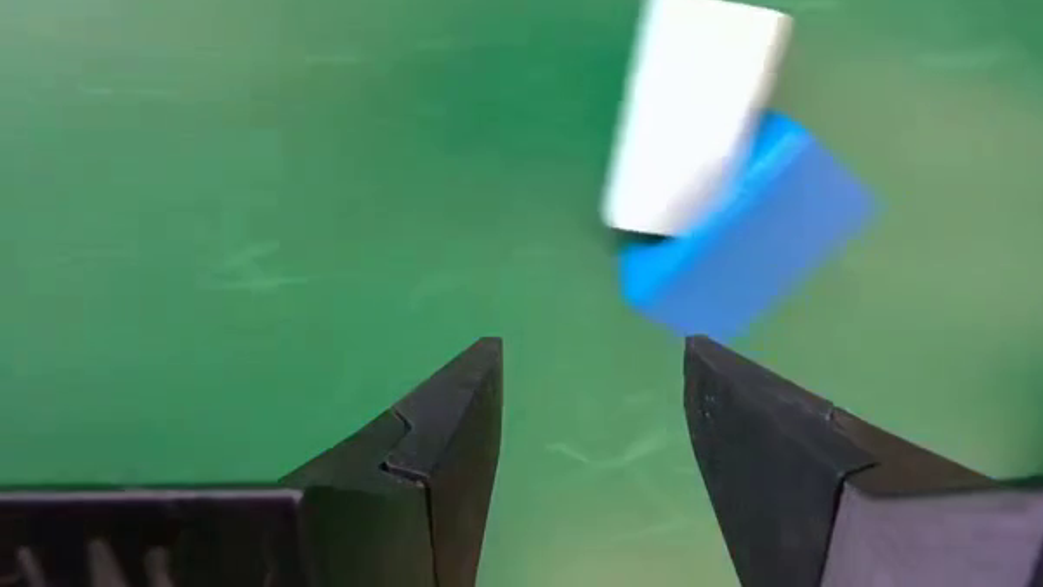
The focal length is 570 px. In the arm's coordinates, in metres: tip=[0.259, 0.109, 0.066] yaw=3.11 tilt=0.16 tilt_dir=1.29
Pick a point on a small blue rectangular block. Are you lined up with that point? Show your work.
Small blue rectangular block: pixel (748, 231)
Where the gripper would land: (595, 212)
Offset right in the picture ≈ 0.041 m
Offset up in the picture ≈ 0.003 m
Picture right, in the arm's axes = (cos(yaw), sin(yaw)) = (cos(3.11), sin(3.11)) = (-1.000, 0.032)
Picture up, in the arm's axes = (-sin(yaw), cos(yaw)) = (-0.032, -1.000)
Move = offset right × picture right + offset up × picture up = 0.041 × (-1.000, 0.032) + 0.003 × (-0.032, -1.000) = (-0.041, -0.002) m
Goal = tip + move = (0.259, 0.109) + (-0.041, -0.002) = (0.218, 0.107) m
Length of the move = √((-0.041)² + (-0.002)²) = 0.041 m
Lined up (within 0.02 m)? 0.041 ≥ 0.02, so no
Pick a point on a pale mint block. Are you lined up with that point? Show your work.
Pale mint block: pixel (696, 110)
Where the gripper would land: (595, 212)
Offset right in the picture ≈ 0.026 m
Offset up in the picture ≈ 0.033 m
Picture right, in the arm's axes = (cos(yaw), sin(yaw)) = (cos(3.11), sin(3.11)) = (-1.000, 0.032)
Picture up, in the arm's axes = (-sin(yaw), cos(yaw)) = (-0.032, -1.000)
Move = offset right × picture right + offset up × picture up = 0.026 × (-1.000, 0.032) + 0.033 × (-0.032, -1.000) = (-0.027, -0.032) m
Goal = tip + move = (0.259, 0.109) + (-0.027, -0.032) = (0.232, 0.077) m
Length of the move = √((-0.027)² + (-0.032)²) = 0.042 m
Lined up (within 0.02 m)? 0.042 ≥ 0.02, so no
